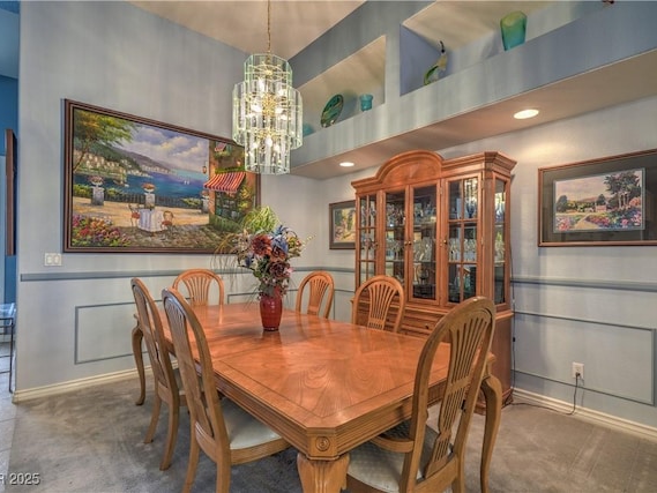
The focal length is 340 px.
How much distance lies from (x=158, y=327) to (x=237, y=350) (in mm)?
408

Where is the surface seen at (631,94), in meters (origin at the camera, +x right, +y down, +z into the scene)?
(1.91, -0.96, 2.08)

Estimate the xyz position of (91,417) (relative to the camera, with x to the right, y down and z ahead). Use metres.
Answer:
(-1.66, 1.20, 2.50)

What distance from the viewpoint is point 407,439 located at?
46.1 inches

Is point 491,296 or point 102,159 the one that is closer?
point 491,296

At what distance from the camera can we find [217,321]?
2.30 metres

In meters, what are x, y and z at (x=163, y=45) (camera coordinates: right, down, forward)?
(-1.65, -2.02, 3.54)

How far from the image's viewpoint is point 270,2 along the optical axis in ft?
10.5

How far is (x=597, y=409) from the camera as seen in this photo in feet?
7.62

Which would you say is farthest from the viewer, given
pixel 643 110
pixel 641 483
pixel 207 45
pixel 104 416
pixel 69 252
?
pixel 207 45

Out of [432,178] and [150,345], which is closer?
[150,345]

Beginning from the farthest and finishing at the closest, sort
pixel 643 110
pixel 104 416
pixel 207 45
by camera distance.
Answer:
1. pixel 207 45
2. pixel 104 416
3. pixel 643 110

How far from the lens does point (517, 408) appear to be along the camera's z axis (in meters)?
2.54

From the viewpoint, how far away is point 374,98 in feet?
12.9

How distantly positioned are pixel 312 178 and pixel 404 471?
155 inches

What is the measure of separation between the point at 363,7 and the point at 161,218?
281cm

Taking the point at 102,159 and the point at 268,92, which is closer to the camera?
the point at 268,92

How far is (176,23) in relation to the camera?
3605 millimetres

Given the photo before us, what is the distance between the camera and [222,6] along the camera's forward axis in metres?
3.30

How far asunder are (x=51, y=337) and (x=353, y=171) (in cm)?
332

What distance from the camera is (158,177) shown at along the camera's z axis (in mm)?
3467

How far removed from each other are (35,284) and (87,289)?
35 cm

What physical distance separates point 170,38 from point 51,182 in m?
1.84
